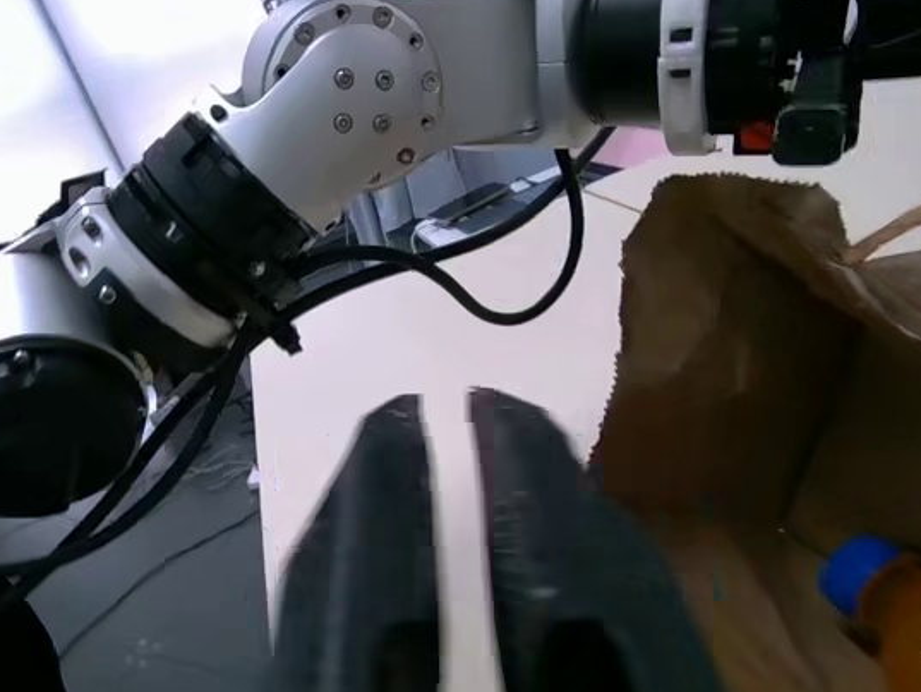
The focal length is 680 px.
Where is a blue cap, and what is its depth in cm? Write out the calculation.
Location: (858, 560)
Opposite edges: (831, 601), (878, 538)
Size in the image = sqrt((878 - 831)^2 + (601 - 538)^2) = 79 px
Physical size: about 3.0 cm
Distance = focal length * physical size / size in the image = 680 * 3.0 / 79 = 25.8 cm
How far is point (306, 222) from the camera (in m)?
0.218
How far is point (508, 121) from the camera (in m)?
0.222
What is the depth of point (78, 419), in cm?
20.8
